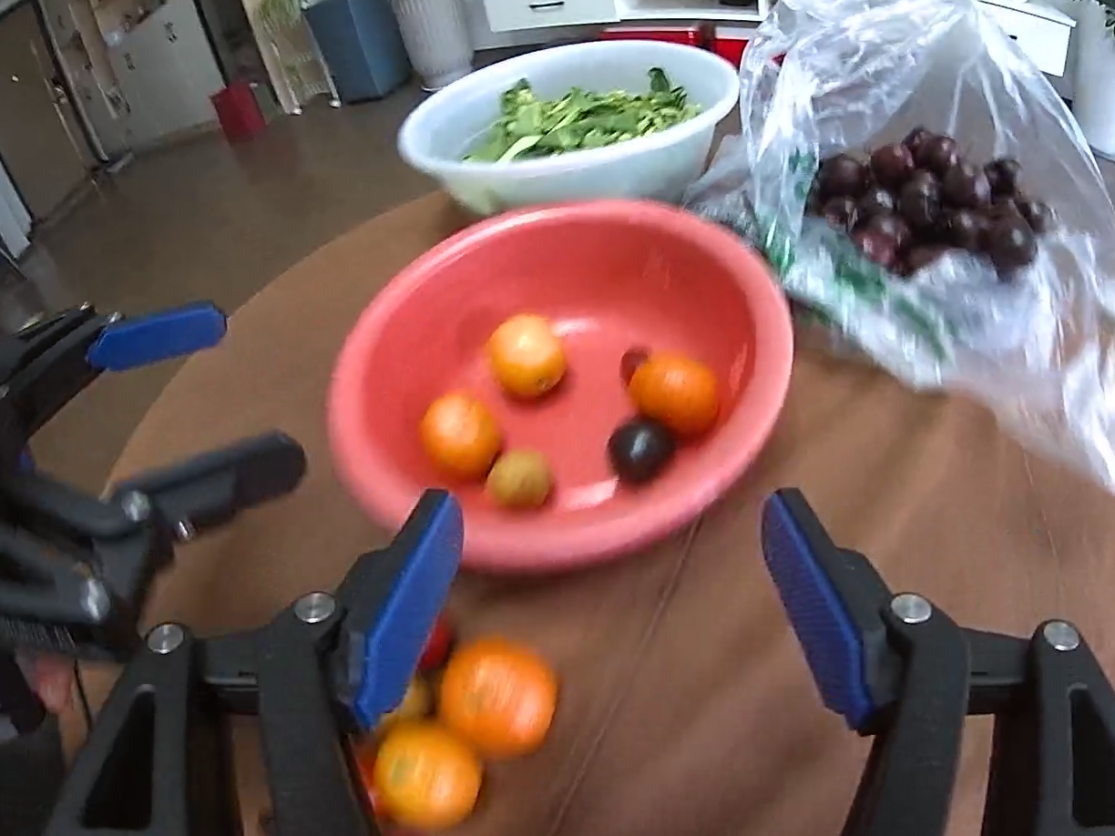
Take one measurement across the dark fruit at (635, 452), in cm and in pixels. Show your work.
True size ≈ 2.7 cm
Endpoints: (616, 472), (663, 425)
Apparent size = sqrt((663 - 616)^2 + (472 - 425)^2) = 66 px
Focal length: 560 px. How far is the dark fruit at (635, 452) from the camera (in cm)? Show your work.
Depth = focal length * true size / apparent size = 560 * 2.7 / 66 = 22.9 cm
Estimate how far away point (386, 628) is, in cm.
7.3
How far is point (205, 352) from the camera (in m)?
0.35
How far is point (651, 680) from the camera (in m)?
0.18
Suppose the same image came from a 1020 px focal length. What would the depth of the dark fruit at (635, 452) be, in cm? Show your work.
Depth = focal length * true size / apparent size = 1020 * 2.7 / 66 = 41.7 cm
